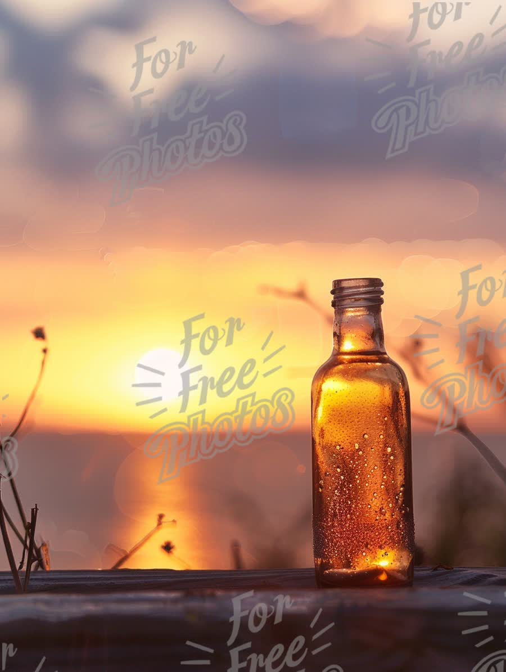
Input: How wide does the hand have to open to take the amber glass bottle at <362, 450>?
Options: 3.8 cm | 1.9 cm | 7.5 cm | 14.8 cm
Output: 3.8 cm
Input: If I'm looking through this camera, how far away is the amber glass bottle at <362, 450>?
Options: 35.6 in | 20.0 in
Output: 20.0 in
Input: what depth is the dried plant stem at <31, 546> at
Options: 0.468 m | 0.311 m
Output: 0.468 m
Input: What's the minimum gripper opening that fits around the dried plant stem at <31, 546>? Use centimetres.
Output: 0.2 cm
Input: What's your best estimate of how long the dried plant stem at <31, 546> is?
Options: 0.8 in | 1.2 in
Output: 1.2 in
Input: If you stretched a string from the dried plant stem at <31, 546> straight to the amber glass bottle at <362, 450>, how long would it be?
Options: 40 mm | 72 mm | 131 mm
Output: 131 mm
